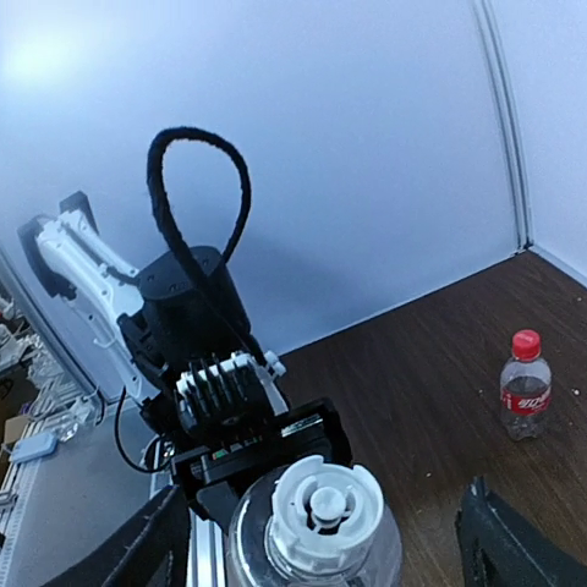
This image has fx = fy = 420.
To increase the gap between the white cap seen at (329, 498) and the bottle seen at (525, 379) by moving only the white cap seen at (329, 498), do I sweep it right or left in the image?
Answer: left
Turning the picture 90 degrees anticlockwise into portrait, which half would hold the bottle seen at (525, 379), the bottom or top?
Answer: top
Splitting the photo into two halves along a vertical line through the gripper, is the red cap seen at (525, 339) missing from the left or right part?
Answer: left
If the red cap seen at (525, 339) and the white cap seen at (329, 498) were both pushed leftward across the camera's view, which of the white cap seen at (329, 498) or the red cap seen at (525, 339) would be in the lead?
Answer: the white cap
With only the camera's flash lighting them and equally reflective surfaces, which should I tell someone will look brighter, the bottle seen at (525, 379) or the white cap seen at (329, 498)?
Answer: the white cap
